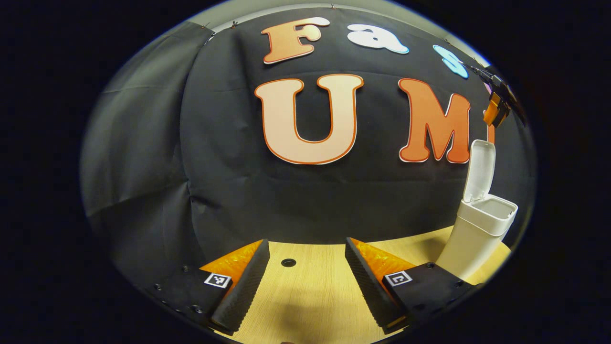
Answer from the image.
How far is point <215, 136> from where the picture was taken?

Around 40.5 centimeters.

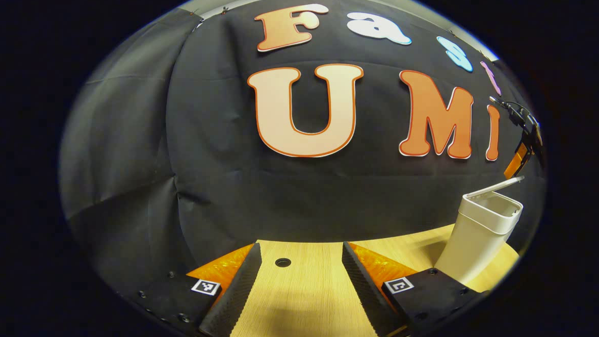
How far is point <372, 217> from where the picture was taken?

Around 49.9 centimeters.

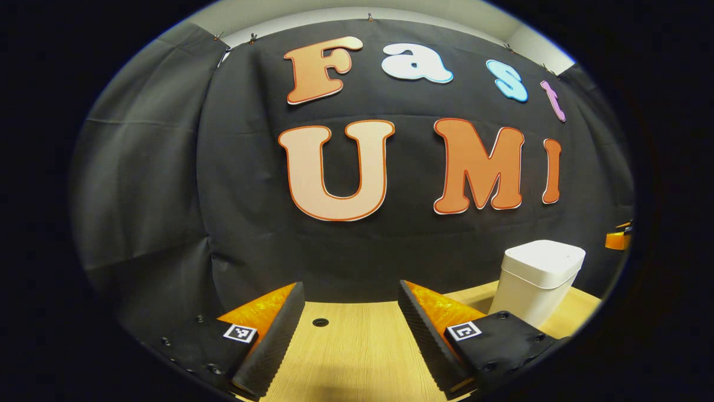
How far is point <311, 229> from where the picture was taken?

Around 54.6 centimeters.

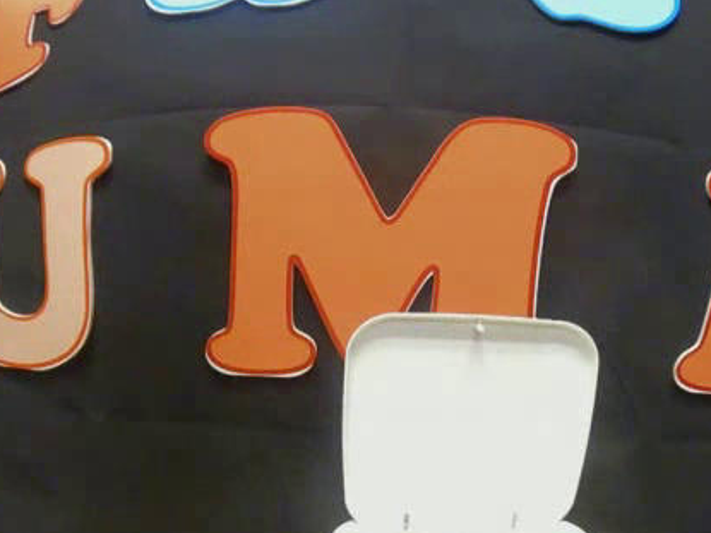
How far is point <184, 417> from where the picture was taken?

Around 55.3 centimeters.

